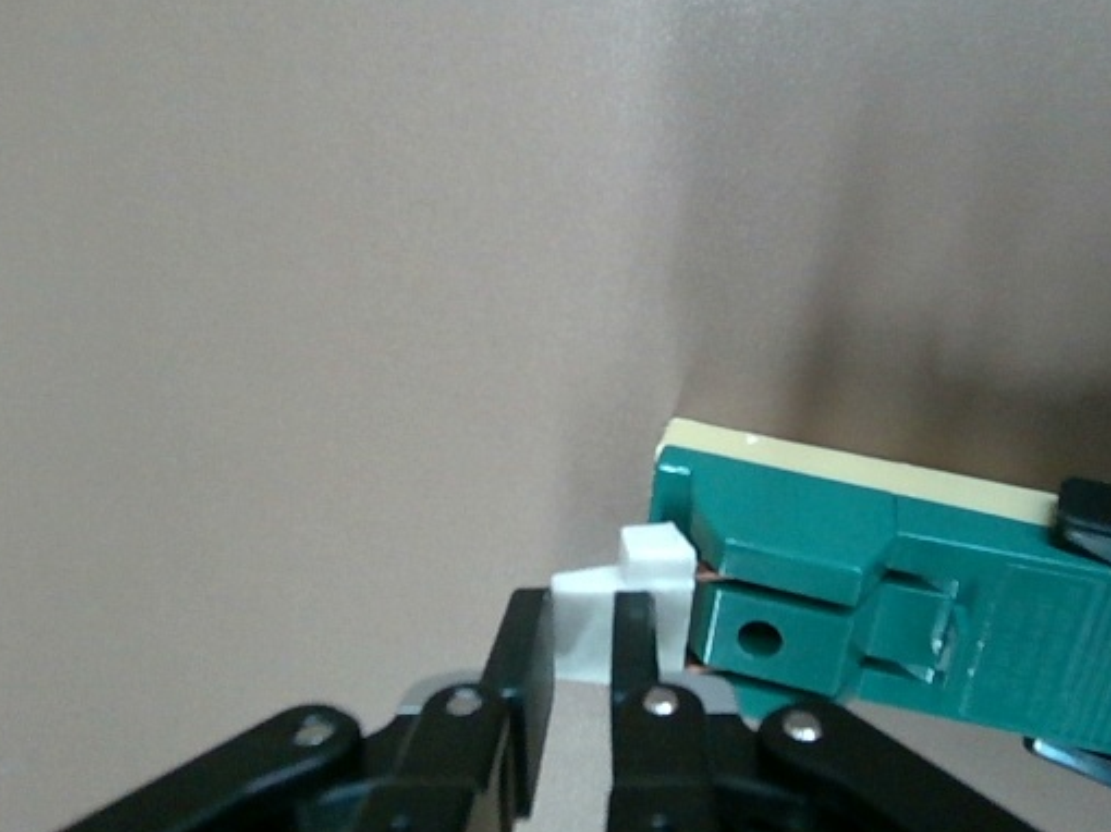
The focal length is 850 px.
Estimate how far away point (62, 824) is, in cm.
31.8
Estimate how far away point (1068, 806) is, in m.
0.211
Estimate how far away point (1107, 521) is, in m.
0.161
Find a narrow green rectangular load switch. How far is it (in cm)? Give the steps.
Position in the image: (898, 584)
Endpoints: (921, 711), (969, 477)
Apparent span = sqrt((969 - 921)^2 + (711 - 477)^2) = 239 px
True span: about 5.0 cm
Depth = focal length * true span / apparent span = 850 * 5.0 / 239 = 17.8 cm
